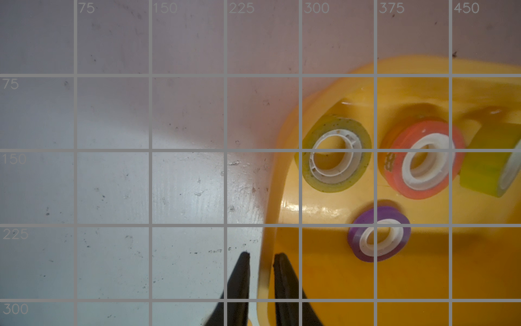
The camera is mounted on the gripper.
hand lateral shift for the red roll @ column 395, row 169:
Right: 3.8 inches
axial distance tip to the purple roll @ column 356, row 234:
2.1 inches
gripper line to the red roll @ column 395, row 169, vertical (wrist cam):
Up: 0.9 inches
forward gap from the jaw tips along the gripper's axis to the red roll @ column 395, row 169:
2.1 inches
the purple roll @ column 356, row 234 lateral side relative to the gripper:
Right
